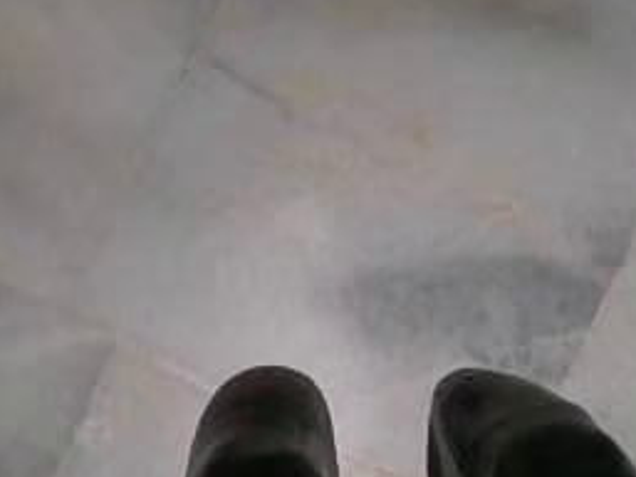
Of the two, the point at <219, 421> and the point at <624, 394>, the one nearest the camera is the point at <219, 421>.
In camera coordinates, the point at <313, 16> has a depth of sixty-seven centimetres.
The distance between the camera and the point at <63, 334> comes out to sixty-two centimetres.
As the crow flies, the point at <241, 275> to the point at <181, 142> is nine centimetres.
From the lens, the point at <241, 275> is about sixty-five centimetres away.
